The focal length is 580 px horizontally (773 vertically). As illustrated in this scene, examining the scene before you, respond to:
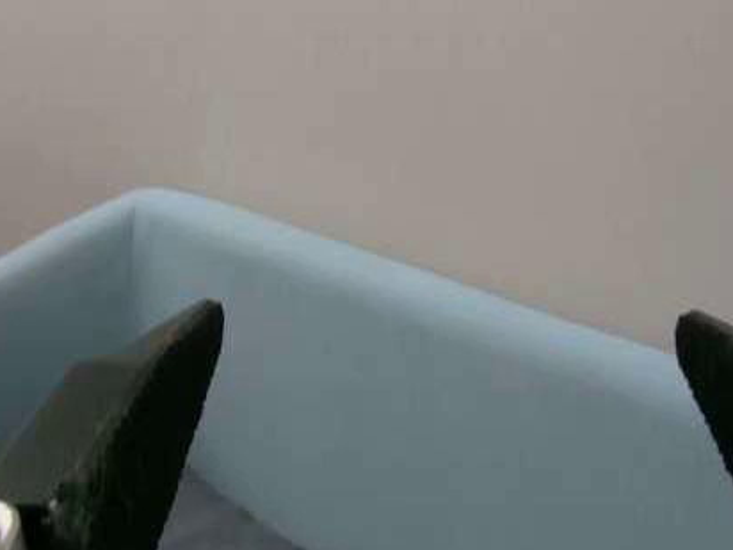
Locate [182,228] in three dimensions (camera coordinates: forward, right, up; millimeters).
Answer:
(1053, -327, 60)

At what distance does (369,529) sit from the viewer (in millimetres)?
880

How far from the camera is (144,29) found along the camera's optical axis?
49.43 inches

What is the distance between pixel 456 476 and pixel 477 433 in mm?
60

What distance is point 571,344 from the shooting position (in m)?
0.728

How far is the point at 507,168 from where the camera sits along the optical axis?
89.9 centimetres

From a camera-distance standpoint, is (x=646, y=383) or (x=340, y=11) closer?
(x=646, y=383)

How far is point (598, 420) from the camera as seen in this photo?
694 mm

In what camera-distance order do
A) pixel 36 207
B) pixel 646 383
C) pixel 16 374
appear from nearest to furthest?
pixel 646 383
pixel 16 374
pixel 36 207

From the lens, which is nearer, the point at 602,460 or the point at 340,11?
the point at 602,460

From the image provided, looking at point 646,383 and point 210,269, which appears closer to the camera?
point 646,383

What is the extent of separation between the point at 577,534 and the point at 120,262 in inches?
33.22

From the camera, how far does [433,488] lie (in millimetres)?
819

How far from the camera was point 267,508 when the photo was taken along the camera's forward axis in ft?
3.224

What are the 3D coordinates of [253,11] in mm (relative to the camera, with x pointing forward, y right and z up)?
(1118, -210, 367)

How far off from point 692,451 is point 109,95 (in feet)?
4.134

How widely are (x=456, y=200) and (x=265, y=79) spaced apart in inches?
16.58

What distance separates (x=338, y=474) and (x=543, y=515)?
0.327m

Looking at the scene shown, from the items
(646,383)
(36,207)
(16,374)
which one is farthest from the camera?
(36,207)

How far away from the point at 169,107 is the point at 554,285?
33.01 inches

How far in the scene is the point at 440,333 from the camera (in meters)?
0.814

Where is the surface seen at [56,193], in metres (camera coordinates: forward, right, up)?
(1.470, -0.762, 0.148)

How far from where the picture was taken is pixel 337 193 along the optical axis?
1.069m
